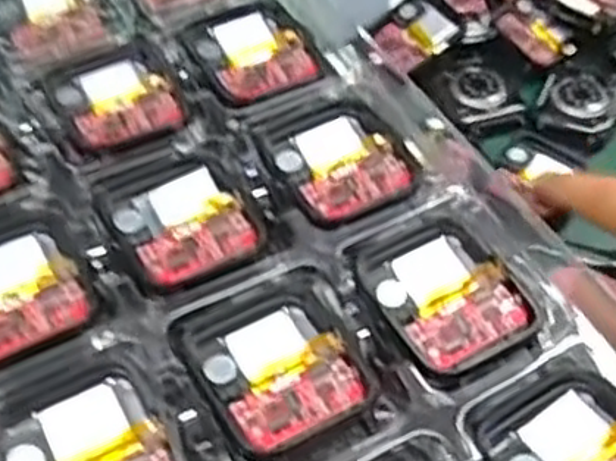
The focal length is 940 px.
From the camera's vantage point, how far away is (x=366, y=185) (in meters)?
0.266

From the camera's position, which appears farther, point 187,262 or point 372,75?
point 372,75

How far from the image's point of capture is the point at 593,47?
0.437 m

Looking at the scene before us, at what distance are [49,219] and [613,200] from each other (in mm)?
201

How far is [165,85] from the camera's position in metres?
0.289

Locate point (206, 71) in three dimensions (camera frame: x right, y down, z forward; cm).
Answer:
(-3.2, -5.0, 29.6)

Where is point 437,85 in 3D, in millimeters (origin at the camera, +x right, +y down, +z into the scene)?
(59, -65, 426)

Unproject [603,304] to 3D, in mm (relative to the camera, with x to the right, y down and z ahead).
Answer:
(108, 27, 342)

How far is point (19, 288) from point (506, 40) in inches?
10.76

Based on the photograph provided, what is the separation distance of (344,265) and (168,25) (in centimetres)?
11.8

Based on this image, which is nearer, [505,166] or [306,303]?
[306,303]

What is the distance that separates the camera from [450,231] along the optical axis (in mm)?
257

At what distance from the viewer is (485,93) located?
42.2cm

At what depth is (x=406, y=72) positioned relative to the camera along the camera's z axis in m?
0.433

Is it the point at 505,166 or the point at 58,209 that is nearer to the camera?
the point at 58,209

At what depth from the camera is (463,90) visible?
0.422 m

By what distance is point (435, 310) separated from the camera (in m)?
0.241

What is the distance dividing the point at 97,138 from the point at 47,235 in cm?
3.6

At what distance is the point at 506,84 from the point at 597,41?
0.052m

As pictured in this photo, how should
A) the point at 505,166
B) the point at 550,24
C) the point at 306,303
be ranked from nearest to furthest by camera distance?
1. the point at 306,303
2. the point at 505,166
3. the point at 550,24

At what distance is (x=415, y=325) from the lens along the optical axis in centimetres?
23.8

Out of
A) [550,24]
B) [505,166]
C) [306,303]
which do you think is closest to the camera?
[306,303]

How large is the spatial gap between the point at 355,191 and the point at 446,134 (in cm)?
14.8
